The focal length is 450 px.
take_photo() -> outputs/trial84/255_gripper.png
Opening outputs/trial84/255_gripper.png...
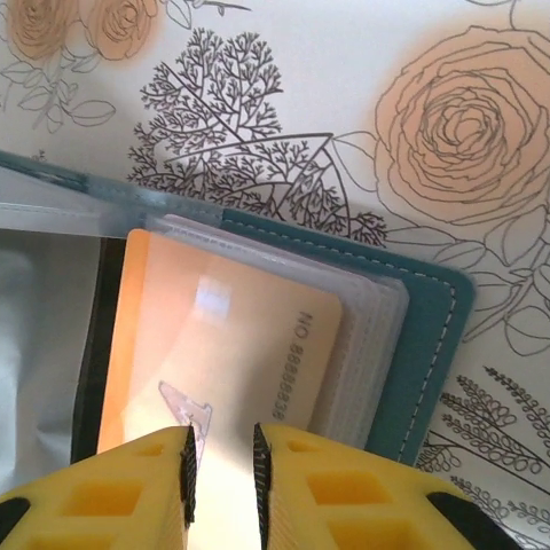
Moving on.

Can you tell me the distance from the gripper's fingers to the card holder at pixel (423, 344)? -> ~4.7 centimetres
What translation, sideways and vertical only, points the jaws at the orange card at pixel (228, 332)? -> 0.1 centimetres right and 1.9 centimetres up
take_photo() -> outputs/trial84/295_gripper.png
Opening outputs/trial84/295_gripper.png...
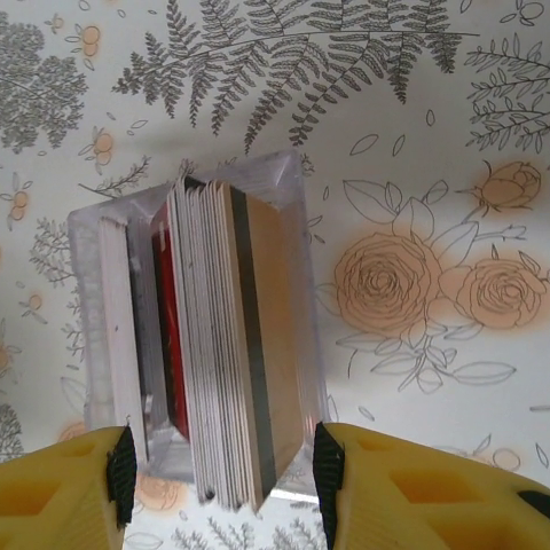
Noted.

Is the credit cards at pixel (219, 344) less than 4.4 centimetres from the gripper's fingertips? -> yes
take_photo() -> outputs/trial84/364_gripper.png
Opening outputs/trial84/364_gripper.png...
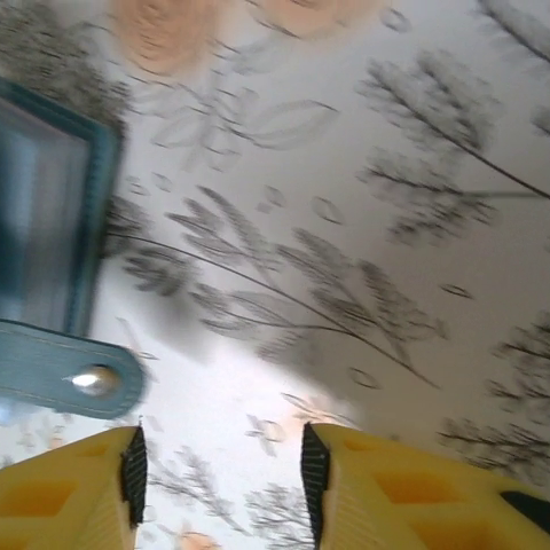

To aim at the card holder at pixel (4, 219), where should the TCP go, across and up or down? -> 5.8 centimetres left and 3.5 centimetres up
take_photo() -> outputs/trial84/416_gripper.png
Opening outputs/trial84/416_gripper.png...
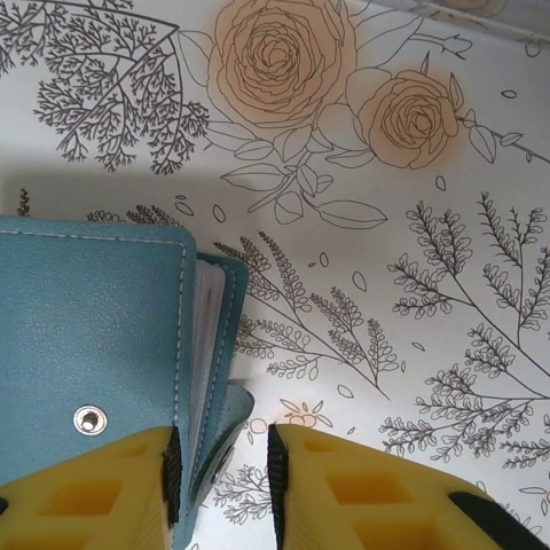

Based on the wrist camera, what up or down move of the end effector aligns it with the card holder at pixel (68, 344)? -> 0.8 centimetres up
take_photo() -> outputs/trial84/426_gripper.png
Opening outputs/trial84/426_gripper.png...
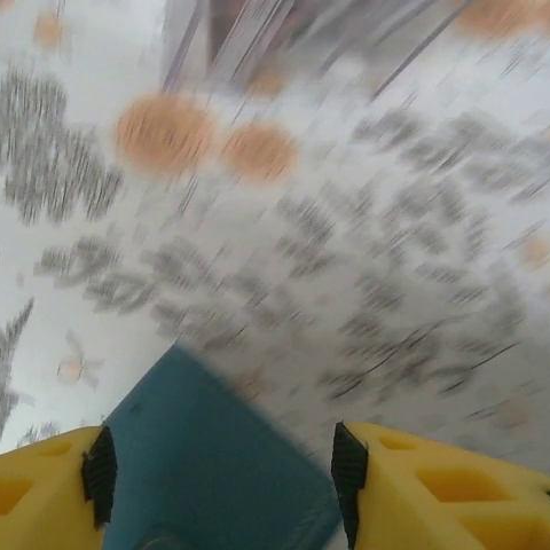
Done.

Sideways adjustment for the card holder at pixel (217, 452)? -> 0.2 centimetres left
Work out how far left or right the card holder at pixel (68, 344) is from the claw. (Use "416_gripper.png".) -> 3.9 centimetres left
